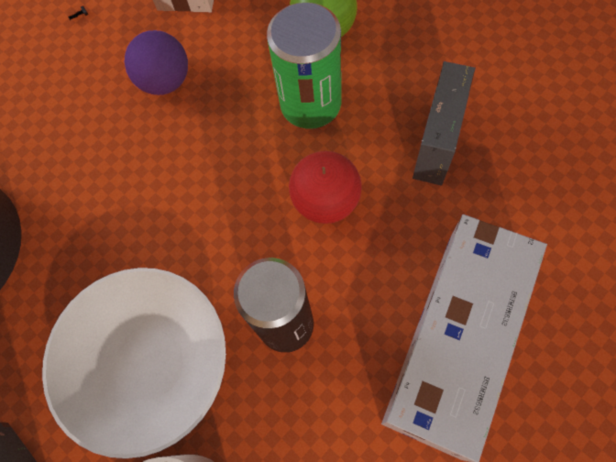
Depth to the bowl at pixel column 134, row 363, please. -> 0.535 m
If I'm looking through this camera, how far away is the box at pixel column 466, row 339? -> 0.462 m
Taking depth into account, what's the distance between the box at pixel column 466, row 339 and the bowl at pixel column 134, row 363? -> 0.301 m
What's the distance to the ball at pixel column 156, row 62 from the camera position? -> 0.582 m
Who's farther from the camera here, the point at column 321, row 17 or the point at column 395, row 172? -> the point at column 395, row 172
